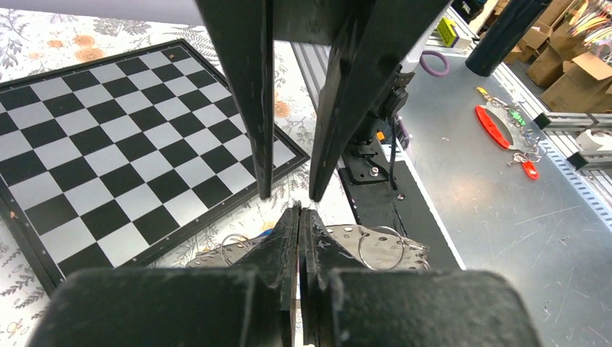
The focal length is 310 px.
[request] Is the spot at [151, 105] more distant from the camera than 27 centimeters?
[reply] yes
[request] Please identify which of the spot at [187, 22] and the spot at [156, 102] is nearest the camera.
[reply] spot at [156, 102]
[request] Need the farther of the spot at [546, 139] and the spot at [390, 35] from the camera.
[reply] spot at [546, 139]
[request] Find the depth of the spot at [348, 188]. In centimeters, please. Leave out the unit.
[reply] 44.7
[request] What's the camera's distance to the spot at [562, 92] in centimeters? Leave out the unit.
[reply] 236.1
